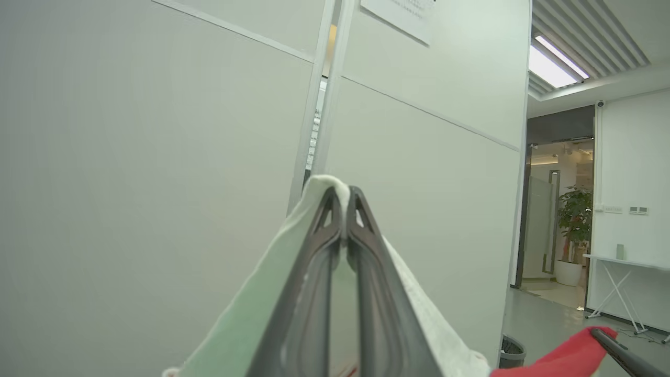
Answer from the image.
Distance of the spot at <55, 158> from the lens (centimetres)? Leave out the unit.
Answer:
47.5
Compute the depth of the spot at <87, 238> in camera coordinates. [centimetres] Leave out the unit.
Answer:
49.6
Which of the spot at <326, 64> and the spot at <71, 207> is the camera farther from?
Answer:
spot at <326, 64>
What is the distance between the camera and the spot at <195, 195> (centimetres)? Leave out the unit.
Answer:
58.2
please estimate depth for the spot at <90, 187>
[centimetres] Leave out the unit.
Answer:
49.9
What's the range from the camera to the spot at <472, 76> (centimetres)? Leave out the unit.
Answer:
95.1
